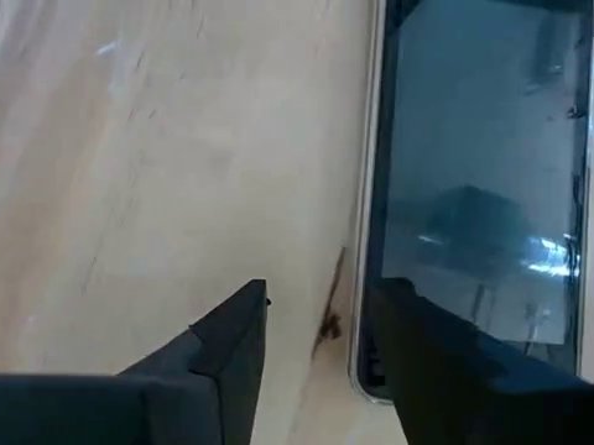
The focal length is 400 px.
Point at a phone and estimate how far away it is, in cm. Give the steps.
Pixel: (473, 203)
Opposite edges: (359, 194), (585, 206)
Size in the image = sqrt((585 - 359)^2 + (206 - 194)^2) = 226 px
True size: about 8.5 cm
Depth = focal length * true size / size in the image = 400 * 8.5 / 226 = 15.0 cm
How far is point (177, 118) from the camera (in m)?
0.148
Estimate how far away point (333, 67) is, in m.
0.151
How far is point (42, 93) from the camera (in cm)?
14.5
